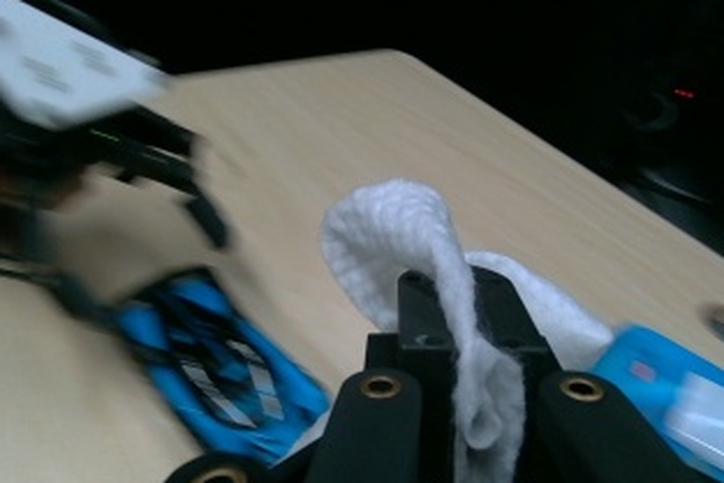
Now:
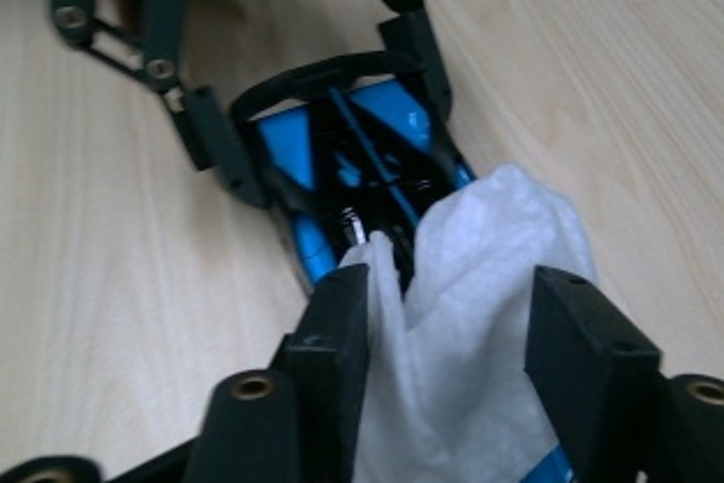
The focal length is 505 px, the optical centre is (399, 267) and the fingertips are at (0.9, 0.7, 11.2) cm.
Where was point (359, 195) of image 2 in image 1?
[196, 349]
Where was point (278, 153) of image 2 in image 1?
[136, 333]
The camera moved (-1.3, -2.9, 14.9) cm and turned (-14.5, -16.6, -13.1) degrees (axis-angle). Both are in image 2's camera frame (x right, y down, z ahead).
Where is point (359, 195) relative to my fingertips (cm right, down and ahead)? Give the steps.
Match in image 1: (196, 349)
Lens distortion: small
Corrected for the turn = (196, 349) rotated by (14.5, 16.6, 13.1) degrees = (354, 191)
Parallax in x = 354 - 359 = -5 px, too small to triangulate
Depth ≈ 15.0 cm
Right of the camera = (x - centre x) * depth / focal length = (359 - 399) * 15.0 / 505 = -1.2 cm
Down from the camera = (y - centre y) * depth / focal length = (195 - 267) * 15.0 / 505 = -2.1 cm
Offset = (right, down, depth) - fingertips = (-1.2, -2.1, 15.0) - (0.9, 0.7, 11.2) = (-2.1, -2.8, 3.8) cm
Would closing now pinch that exact spot? no
